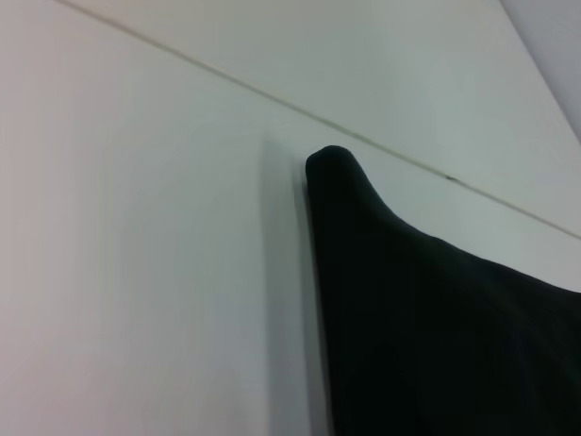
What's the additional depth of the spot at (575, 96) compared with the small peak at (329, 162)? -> 53.8 cm
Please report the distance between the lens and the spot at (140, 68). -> 26.8 cm
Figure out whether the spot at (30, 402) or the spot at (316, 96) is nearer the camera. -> the spot at (30, 402)
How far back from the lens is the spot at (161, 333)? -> 20.1 cm
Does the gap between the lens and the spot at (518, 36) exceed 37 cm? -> yes
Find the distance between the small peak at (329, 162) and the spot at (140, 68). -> 10.9 cm
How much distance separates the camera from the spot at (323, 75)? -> 39.2 cm
